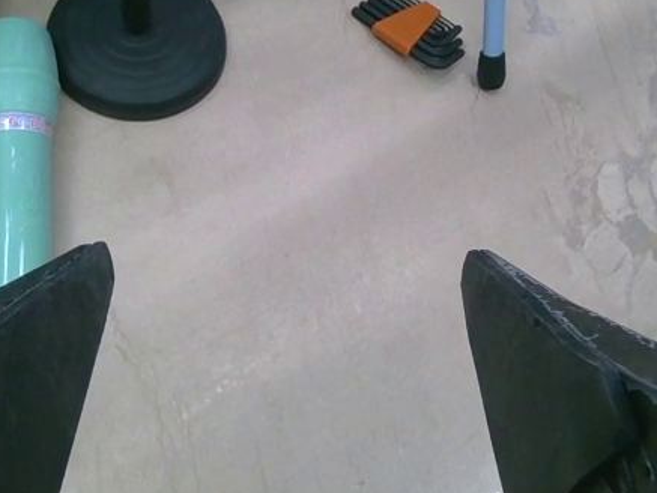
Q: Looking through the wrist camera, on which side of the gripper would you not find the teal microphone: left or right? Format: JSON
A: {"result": "right"}
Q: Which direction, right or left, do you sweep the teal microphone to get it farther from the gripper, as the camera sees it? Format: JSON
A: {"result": "left"}
